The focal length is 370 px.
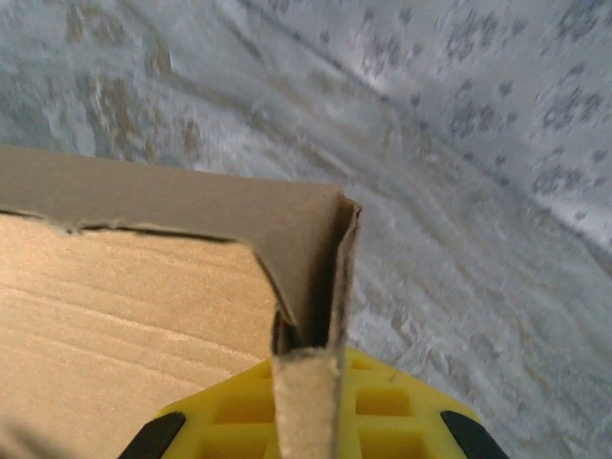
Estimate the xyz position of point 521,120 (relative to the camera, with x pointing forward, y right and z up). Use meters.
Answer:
(0.366, 0.212, 0.108)

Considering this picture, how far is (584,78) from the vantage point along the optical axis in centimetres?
31.7

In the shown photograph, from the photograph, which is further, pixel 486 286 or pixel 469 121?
pixel 469 121

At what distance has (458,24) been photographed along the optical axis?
32.5 centimetres

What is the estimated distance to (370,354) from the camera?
0.285m

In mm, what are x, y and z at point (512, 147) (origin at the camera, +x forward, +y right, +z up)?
(393, 217, 87)

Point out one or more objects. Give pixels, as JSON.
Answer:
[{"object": "paper box", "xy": [124, 287]}]

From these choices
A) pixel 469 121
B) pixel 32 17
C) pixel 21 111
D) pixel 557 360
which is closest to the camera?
pixel 21 111

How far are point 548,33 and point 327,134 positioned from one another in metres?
0.199

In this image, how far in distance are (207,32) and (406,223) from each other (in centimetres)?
26.2

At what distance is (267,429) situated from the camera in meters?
0.060

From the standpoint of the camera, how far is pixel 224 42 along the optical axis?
0.357 metres

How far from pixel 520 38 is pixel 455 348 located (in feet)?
0.881

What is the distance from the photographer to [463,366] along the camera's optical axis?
30.9 cm

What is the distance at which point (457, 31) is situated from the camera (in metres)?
0.329

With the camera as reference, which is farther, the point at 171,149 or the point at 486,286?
the point at 486,286

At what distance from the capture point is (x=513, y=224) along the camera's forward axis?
1.310 ft

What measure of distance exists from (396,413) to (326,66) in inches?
15.15
